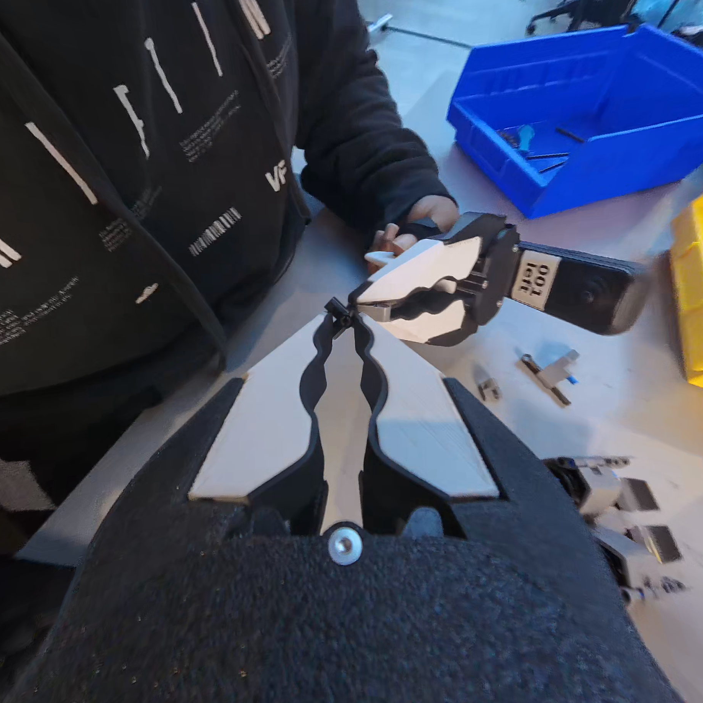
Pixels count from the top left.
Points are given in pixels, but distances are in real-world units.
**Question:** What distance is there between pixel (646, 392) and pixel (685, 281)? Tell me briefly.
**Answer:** About 122 mm, straight-line.

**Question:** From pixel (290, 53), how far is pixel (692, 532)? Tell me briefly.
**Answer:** It comes to 477 mm.

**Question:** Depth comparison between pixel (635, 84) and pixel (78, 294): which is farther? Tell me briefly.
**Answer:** The more distant is pixel (635, 84).

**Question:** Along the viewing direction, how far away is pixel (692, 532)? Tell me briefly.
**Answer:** It's about 232 mm away.

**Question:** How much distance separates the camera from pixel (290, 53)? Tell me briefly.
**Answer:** 242 mm or so.

